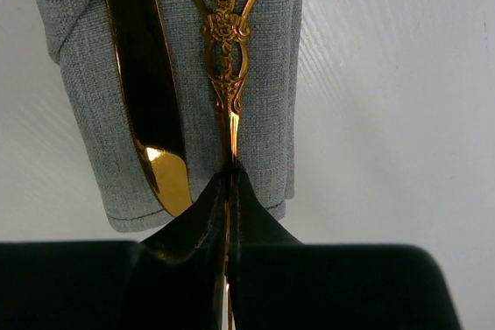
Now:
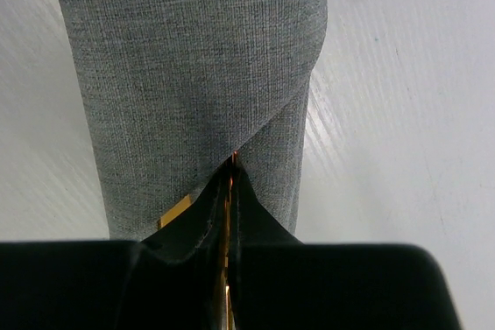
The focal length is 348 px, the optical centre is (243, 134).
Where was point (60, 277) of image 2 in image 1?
on the gripper
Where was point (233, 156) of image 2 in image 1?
moved
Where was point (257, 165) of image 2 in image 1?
moved
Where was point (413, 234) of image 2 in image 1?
[442, 46]
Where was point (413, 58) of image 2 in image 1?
out of view
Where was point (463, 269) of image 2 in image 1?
out of view
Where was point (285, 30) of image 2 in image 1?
out of view
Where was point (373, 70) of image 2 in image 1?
out of view
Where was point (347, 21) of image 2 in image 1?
out of view
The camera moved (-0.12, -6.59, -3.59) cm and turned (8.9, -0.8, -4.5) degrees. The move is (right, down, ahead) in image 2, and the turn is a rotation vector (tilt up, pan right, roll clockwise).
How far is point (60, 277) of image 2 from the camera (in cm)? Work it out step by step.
Same point in image 1: it moves with the camera, so can't triangulate
Depth by eye ≈ 3.2 cm
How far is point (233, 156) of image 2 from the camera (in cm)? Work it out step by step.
Same point in image 1: it moved, so can't triangulate
Depth by eye ≈ 13.5 cm
